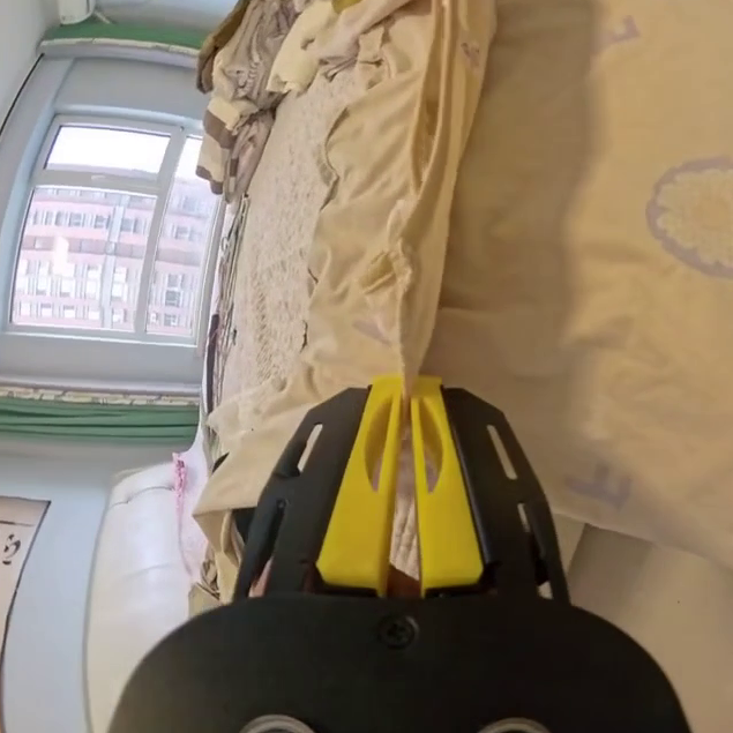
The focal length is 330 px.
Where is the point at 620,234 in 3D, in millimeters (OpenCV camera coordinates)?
(121, -66, 120)

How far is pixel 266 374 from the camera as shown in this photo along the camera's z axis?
0.51 metres

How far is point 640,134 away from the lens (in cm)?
10.5

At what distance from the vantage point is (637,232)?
11.3cm

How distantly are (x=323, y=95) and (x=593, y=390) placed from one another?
23.20 inches

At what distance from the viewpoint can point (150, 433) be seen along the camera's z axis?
2.04 metres

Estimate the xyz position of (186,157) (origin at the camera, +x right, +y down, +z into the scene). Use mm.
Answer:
(-1479, -1636, 2099)

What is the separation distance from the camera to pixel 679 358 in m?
0.10

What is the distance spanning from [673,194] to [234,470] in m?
0.43

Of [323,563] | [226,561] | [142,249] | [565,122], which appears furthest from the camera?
[142,249]

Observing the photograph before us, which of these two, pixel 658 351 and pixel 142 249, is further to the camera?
pixel 142 249

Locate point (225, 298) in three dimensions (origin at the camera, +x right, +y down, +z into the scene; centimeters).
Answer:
(-50.1, -23.9, 109.7)

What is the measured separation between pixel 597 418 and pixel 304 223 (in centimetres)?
42.0

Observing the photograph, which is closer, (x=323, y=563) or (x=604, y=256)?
(x=323, y=563)

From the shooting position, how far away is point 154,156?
1960 mm

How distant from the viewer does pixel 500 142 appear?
172mm

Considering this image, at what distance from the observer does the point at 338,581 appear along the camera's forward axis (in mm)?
59

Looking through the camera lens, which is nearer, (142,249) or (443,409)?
(443,409)

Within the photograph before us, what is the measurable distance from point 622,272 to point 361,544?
15.8cm

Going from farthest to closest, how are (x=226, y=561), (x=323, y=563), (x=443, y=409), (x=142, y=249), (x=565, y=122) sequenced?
(x=142, y=249) > (x=226, y=561) > (x=565, y=122) > (x=443, y=409) > (x=323, y=563)

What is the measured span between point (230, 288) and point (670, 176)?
114.4 cm

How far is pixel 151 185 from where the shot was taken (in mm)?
2009

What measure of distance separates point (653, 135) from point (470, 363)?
6.80 inches
